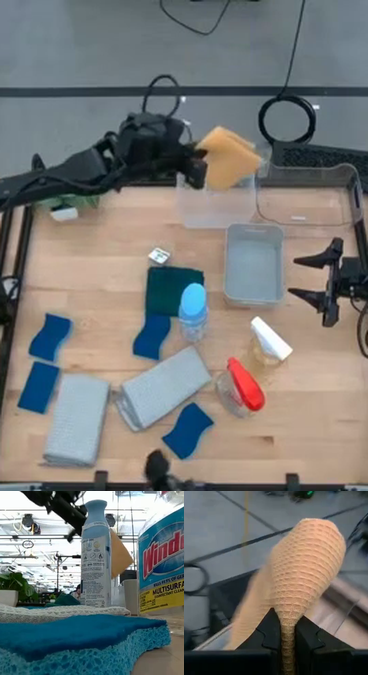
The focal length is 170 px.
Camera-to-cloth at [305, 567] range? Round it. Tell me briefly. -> The depth of the cloth at [305, 567] is 0.1 m.
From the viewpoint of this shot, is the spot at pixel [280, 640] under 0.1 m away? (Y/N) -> Y.
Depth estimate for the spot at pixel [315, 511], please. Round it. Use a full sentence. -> The distance between the lens and the spot at pixel [315, 511] is 3.9 m.
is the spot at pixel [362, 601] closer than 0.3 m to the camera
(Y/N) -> N.
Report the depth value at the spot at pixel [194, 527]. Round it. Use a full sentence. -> The distance from the camera to the spot at pixel [194, 527] is 2.1 m.
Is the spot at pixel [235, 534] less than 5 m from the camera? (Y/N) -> Y.
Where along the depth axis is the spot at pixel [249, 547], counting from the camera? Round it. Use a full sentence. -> The spot at pixel [249, 547] lies at roughly 2.1 m from the camera.
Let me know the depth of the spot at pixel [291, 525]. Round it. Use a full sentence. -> The spot at pixel [291, 525] appears at a camera distance of 3.0 m.
